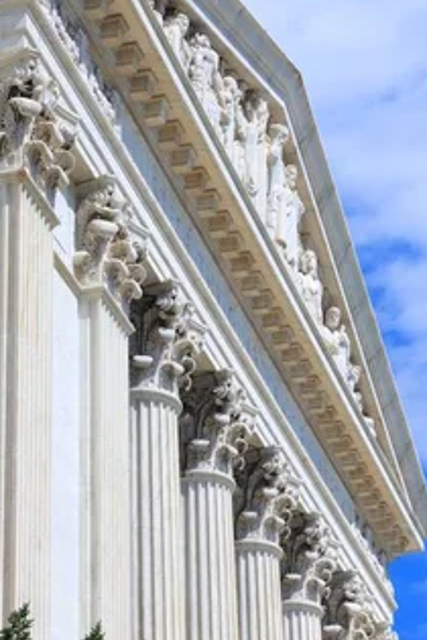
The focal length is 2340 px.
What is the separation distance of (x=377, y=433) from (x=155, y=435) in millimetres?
17323

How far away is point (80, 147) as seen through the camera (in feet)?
106

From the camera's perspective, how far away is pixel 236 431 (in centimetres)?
3971

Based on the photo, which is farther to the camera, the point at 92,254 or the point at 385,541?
the point at 385,541

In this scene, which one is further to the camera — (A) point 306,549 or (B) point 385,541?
(B) point 385,541

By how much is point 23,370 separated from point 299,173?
18.4m

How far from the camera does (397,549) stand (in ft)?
180

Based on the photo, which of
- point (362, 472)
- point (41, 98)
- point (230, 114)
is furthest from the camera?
point (362, 472)

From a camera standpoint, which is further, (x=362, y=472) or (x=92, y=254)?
(x=362, y=472)

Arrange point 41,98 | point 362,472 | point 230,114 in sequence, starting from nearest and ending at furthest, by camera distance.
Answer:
point 41,98 < point 230,114 < point 362,472

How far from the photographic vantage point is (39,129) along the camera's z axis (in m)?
30.2

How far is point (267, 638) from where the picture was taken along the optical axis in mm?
41635

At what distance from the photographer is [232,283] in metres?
41.1

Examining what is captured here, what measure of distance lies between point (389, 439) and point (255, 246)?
14.0m

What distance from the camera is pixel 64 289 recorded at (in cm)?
3208

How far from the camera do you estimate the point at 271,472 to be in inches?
1675

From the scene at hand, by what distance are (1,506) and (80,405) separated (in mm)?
4606

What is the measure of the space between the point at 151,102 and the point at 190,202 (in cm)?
311

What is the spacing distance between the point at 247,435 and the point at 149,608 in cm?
719

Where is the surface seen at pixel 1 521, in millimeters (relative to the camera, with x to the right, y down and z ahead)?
(-2478, 2349, 27247)

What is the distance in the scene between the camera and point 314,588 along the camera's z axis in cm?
4602

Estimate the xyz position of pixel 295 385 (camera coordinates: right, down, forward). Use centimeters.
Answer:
(159, 125, 4522)

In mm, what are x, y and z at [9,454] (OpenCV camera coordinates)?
(-2427, 1594, 27755)
